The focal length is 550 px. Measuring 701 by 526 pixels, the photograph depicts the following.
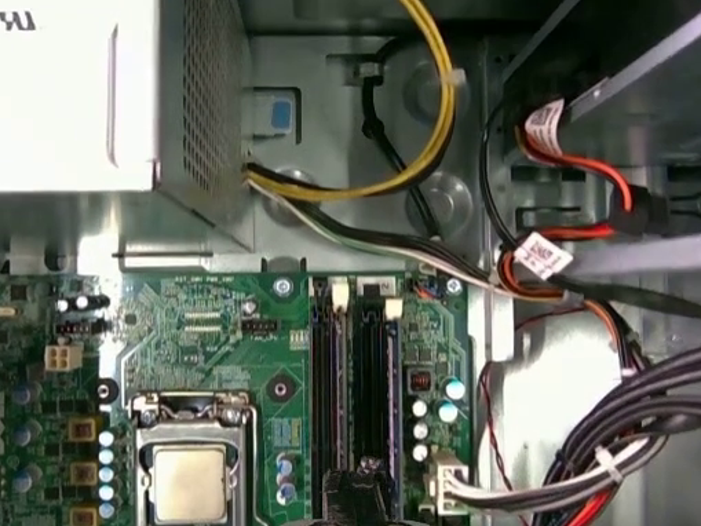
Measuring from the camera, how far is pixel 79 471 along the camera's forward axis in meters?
0.215

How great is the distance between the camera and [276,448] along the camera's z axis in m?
0.228

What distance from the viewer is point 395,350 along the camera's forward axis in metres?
0.214

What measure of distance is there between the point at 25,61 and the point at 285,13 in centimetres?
15.9

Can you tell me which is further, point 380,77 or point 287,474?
point 380,77

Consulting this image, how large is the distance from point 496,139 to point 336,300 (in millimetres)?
102

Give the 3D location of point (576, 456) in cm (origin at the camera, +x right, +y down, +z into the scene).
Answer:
(7.8, 6.7, 19.0)

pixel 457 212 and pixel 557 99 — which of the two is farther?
pixel 457 212

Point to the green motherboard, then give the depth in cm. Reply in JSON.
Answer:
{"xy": [223, 343], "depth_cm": 22.9}

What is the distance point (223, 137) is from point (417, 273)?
108mm

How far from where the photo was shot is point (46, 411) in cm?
22.1

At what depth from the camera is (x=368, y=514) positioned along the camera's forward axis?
12.0 centimetres

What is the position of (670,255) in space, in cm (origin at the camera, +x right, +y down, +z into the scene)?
(7.0, -0.2, 12.4)

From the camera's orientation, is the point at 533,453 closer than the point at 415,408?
No

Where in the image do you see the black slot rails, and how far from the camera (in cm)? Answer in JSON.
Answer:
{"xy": [328, 382], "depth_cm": 22.6}

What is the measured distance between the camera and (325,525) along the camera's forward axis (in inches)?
4.27

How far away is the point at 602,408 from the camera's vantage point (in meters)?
0.188

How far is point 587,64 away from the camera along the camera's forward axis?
0.174 meters

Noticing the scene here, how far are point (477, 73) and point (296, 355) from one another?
5.90 inches
